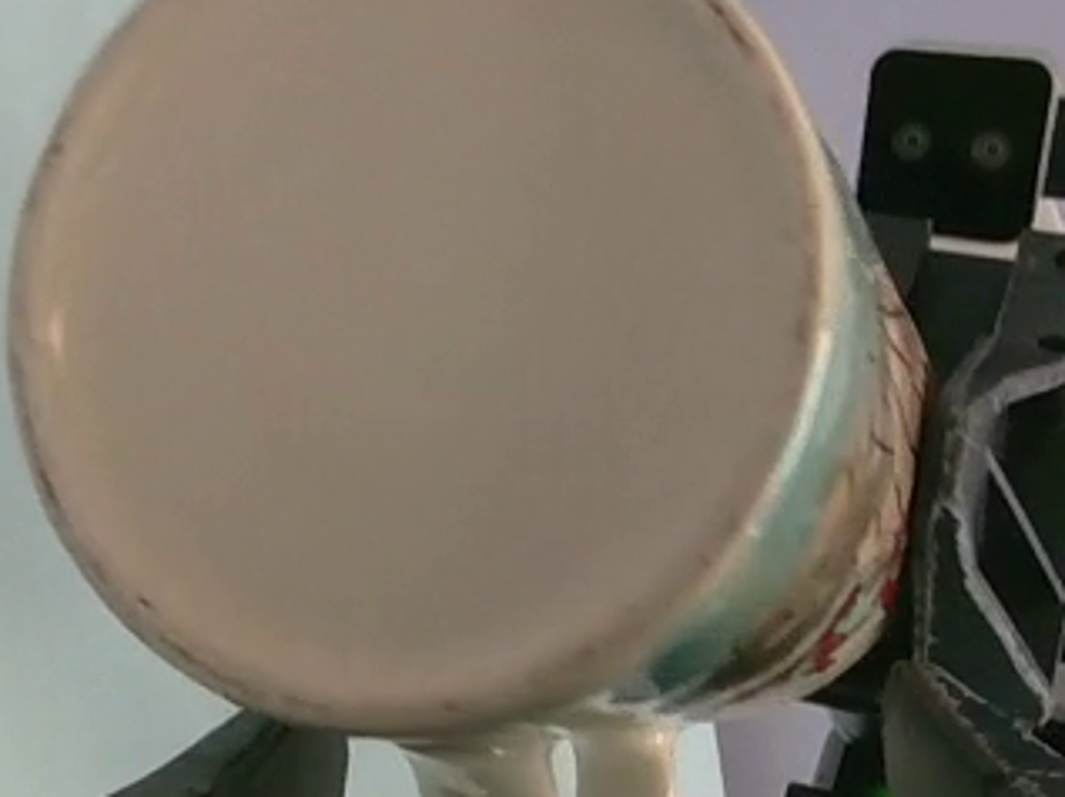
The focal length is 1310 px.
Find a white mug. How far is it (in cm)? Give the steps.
Pixel: (467, 359)
Edges: (197, 677), (807, 118)
Apparent size = √((807 - 197)² + (677 - 118)²) = 827 px
Actual size ≈ 6.5 cm
Depth = focal length · actual size / apparent size = 1310 · 6.5 / 827 = 10.3 cm
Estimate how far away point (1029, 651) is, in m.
0.234
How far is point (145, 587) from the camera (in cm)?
10.6
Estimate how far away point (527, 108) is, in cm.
10.3
